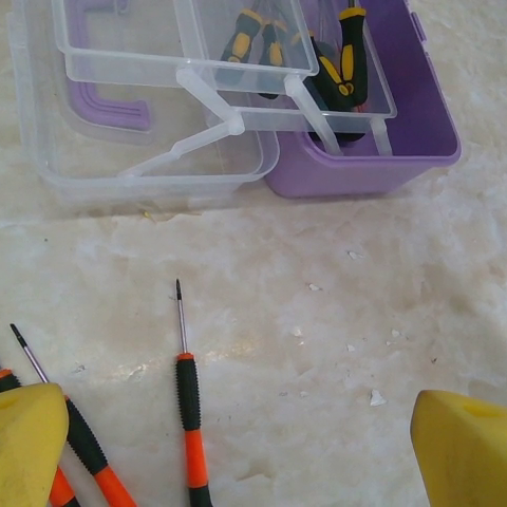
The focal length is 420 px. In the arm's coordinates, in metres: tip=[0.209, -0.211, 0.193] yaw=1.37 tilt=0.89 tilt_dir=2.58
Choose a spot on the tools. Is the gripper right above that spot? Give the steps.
Tools: pixel (350, 63)
Going straight down, the gripper lands at: (120, 410)
Offset right in the image ≈ 0.114 m
Offset up in the image ≈ 0.221 m
Image right, in the arm's axes = (cos(yaw), sin(yaw)) = (cos(1.37), sin(1.37)) = (0.199, 0.980)
Image up, in the arm's axes = (-sin(yaw), cos(yaw)) = (-0.980, 0.199)
Move = offset right × image right + offset up × image up = 0.114 × (0.199, 0.980) + 0.221 × (-0.980, 0.199) = (-0.194, 0.156) m
New position = tip + move = (0.209, -0.211) + (-0.194, 0.156) = (0.015, -0.055) m
Distance to move = √((-0.194)² + 0.156²) = 0.249 m
Lined up (within 0.02 m)? 0.249 ≥ 0.02, so no
